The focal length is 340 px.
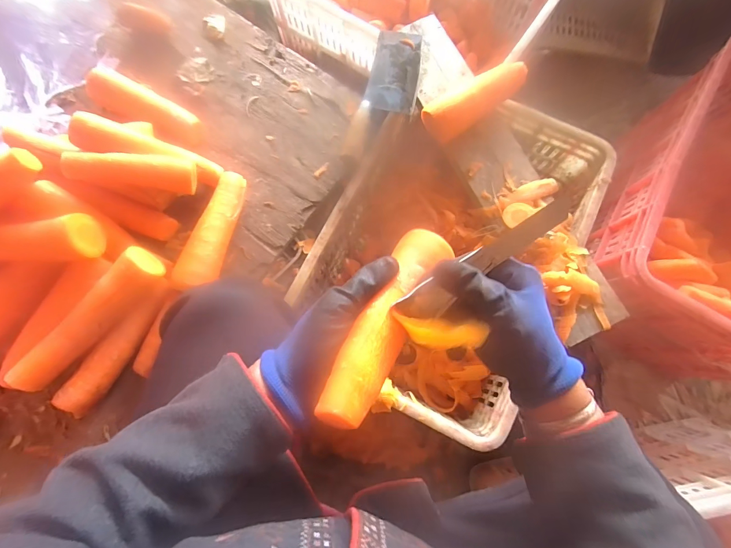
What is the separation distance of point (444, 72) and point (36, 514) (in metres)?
0.662

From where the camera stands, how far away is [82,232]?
1.342ft

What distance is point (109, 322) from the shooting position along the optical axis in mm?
427

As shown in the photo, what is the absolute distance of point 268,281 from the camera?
49.4cm

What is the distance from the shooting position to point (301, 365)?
275 mm

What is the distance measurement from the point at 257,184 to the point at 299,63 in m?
0.227

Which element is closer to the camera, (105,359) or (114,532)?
(114,532)

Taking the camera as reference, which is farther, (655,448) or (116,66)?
(655,448)

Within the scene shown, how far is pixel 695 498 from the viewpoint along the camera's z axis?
0.457m

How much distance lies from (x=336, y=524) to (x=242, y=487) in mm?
98

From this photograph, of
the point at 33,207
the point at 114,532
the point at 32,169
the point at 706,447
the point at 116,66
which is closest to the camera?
the point at 114,532

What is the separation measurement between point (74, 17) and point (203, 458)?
73.7 cm

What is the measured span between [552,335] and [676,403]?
71.0cm

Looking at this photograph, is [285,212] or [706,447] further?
[706,447]

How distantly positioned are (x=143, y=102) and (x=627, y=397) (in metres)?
1.035

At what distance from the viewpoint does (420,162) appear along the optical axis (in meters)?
0.692

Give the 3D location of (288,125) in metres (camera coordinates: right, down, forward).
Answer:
(-0.123, -0.235, 0.545)

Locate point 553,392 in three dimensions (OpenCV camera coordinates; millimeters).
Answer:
(146, 92, 267)

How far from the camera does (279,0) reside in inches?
26.52

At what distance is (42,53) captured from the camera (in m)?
0.544

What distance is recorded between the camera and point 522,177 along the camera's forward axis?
50.6cm

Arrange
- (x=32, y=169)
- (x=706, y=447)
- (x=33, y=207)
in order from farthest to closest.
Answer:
(x=706, y=447) → (x=33, y=207) → (x=32, y=169)

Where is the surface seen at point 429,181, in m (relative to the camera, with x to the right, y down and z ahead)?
(0.128, -0.184, 0.686)
